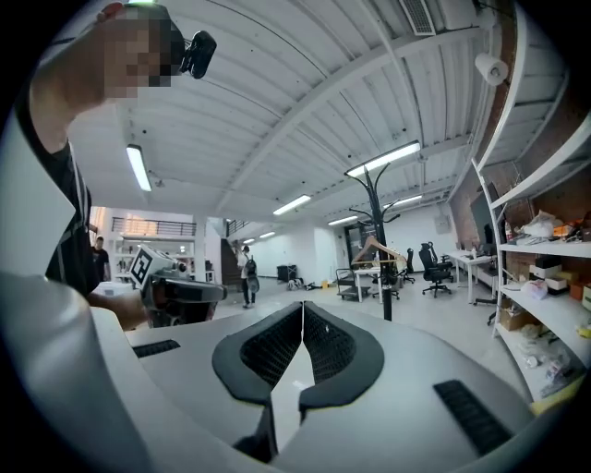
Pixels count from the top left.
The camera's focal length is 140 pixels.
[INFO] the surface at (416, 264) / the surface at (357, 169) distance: 484 centimeters
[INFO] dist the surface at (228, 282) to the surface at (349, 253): 500 centimeters
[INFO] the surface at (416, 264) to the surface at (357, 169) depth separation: 239 centimeters
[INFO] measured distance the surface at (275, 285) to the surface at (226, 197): 400 centimeters
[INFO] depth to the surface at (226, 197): 295 centimeters
